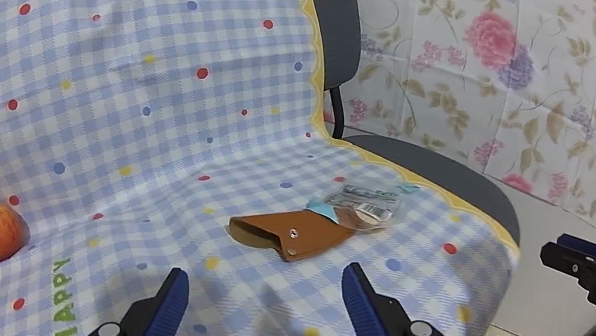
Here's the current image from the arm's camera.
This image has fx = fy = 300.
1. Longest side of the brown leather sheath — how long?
about 10.8 centimetres
